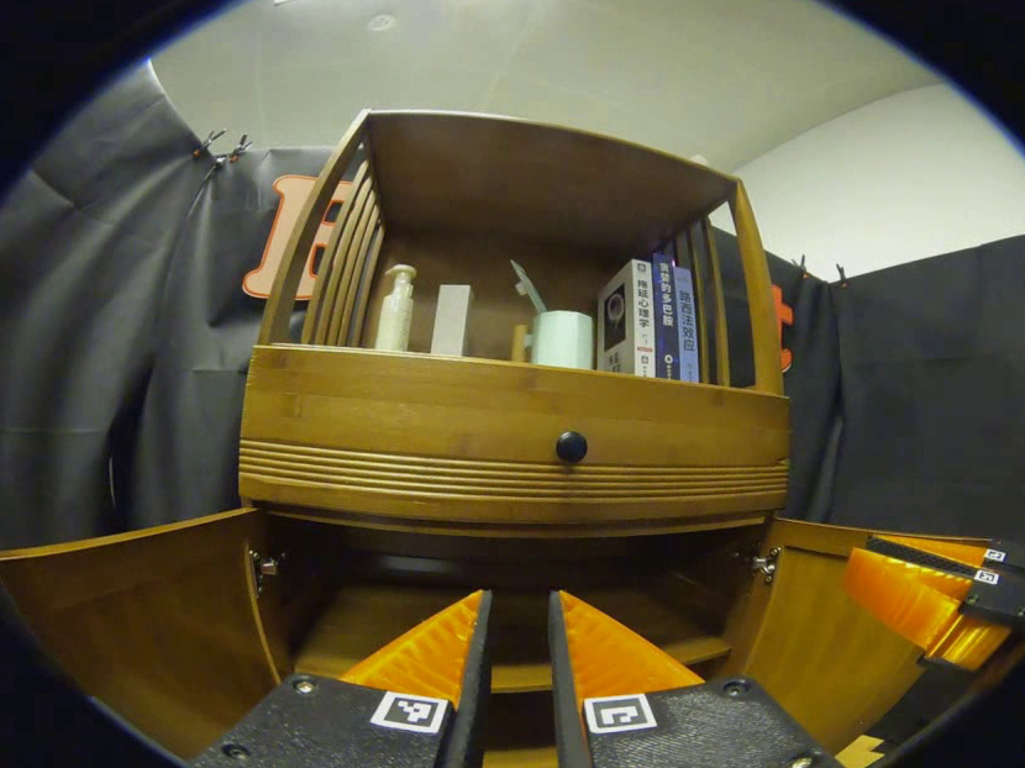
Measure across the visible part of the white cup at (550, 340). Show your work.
Physical span ~ 8.3 cm
Opposite edges: (525, 340), (593, 340)
Span in pixels = 593 - 525 = 68 px
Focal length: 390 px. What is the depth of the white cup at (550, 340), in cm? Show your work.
Distance from the camera = focal length * physical span / span in pixels = 390 * 8.3 / 68 = 47.6 cm
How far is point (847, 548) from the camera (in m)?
0.248
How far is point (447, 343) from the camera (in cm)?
55.7
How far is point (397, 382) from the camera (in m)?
0.281
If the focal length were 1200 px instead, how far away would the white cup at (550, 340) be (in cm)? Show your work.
Distance from the camera = focal length * physical span / span in pixels = 1200 * 8.3 / 68 = 146.5 cm
